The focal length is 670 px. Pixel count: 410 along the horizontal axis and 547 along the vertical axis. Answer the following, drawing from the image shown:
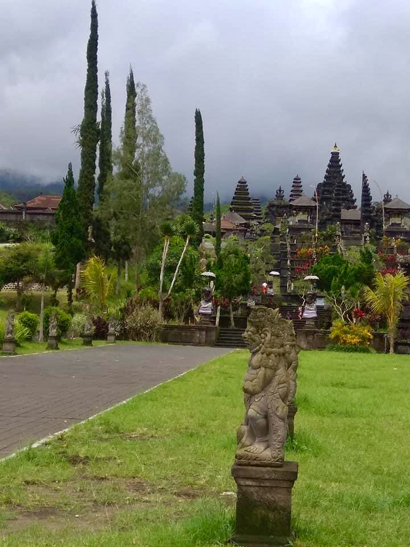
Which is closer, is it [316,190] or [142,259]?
[142,259]

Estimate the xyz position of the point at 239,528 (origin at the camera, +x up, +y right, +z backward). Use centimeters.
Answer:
(-149, 20, -389)

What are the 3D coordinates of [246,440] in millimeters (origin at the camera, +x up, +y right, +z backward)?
(-1047, 259, -4172)

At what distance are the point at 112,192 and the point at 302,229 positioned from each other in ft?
82.2

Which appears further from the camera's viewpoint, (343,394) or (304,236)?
(304,236)

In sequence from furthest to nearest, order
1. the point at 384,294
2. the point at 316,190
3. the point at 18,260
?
the point at 316,190 > the point at 18,260 > the point at 384,294

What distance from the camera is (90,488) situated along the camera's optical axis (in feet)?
16.7

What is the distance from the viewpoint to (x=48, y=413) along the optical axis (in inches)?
334

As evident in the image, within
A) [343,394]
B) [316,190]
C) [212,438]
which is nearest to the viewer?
[212,438]

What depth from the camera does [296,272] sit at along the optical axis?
48.5 metres

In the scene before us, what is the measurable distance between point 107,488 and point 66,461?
0.95 metres

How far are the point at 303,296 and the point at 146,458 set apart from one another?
117 feet

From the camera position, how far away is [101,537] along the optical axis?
154 inches

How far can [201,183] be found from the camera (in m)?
50.5

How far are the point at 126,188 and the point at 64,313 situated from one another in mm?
16505

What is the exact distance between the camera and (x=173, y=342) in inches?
1163

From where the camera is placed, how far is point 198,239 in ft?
154

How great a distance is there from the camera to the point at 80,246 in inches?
1358

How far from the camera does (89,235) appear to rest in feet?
137

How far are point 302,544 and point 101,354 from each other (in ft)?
53.8

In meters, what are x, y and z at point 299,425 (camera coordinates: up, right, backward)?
(-1.83, 1.14, -8.03)

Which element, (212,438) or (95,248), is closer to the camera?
(212,438)

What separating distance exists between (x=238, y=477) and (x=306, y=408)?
5705 millimetres
